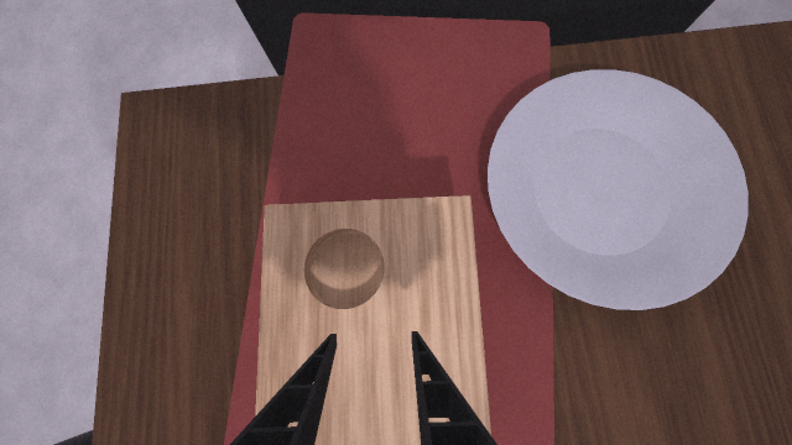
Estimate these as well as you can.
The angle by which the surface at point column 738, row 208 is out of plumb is 62 degrees.
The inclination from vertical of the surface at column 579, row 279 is 59 degrees.
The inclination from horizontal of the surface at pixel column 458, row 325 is 0 degrees.
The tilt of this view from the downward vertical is 13 degrees.
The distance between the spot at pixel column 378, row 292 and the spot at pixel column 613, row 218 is 0.18 m.
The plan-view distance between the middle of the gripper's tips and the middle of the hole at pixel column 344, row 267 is 0.04 m.
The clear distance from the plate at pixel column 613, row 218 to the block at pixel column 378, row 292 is 0.02 m.
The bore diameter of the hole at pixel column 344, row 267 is 0.04 m.
